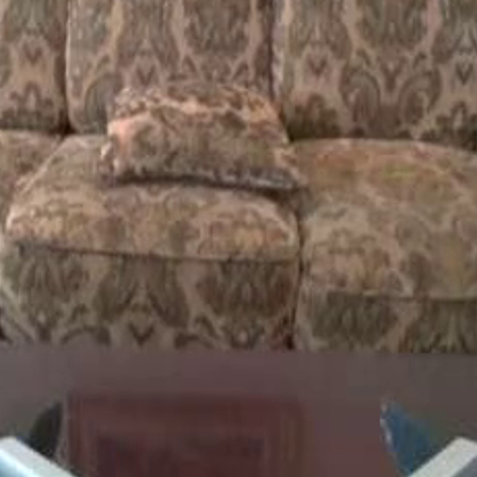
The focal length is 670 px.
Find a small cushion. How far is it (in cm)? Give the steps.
Pixel: (178, 131)
Edges: (108, 127), (285, 139)
Apparent size = √((285 − 108)² + (139 − 127)²) = 177 px
Physical size ≈ 37.4 cm
Distance = focal length × physical size / apparent size = 670 × 37.4 / 177 = 141.6 cm
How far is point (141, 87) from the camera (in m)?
1.748
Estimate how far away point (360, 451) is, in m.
0.718
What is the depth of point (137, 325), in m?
1.224
